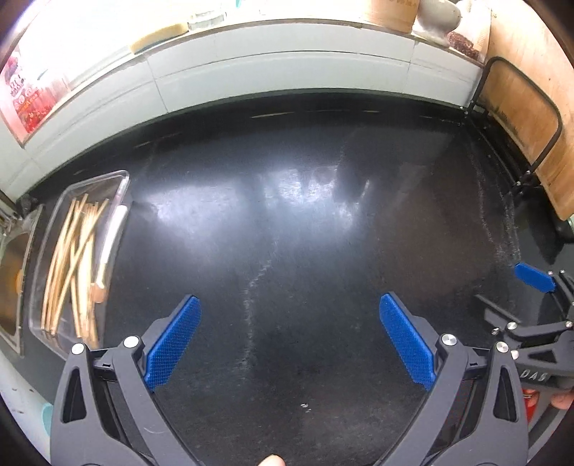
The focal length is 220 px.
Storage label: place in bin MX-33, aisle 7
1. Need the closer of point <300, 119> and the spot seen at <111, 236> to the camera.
The spot seen at <111, 236>.
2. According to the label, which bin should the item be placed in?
MX-33
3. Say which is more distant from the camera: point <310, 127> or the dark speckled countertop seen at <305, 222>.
Point <310, 127>.
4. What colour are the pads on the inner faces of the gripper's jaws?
Bright blue
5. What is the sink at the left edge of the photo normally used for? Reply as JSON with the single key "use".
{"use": "washing dishes and hands"}
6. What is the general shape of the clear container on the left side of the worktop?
Rectangular
